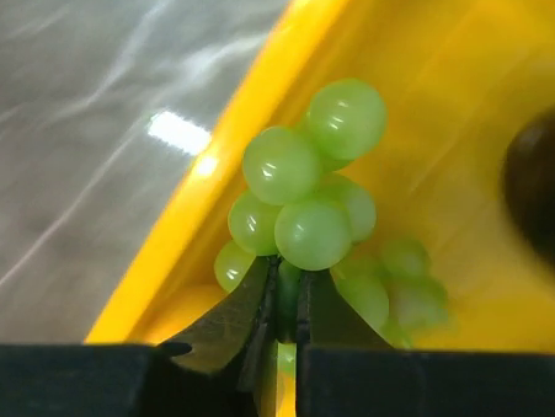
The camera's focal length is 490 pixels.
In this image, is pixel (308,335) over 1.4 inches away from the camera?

Yes

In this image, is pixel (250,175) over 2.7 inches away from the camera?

Yes

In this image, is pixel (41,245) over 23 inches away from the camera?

No

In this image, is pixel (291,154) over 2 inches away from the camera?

Yes

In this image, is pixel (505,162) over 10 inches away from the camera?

No

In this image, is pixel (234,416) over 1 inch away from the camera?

Yes

